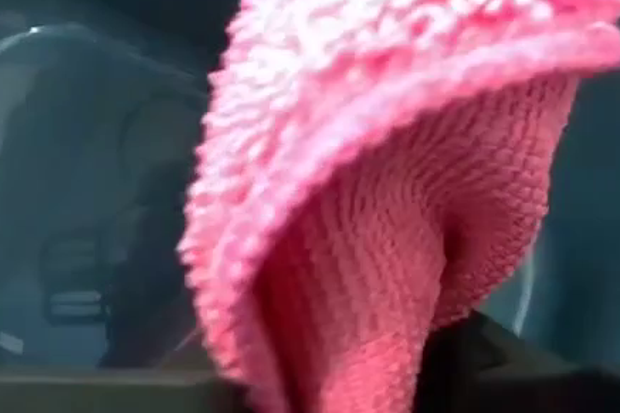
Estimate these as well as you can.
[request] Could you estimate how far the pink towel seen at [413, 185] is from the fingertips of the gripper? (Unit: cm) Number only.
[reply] 5.3
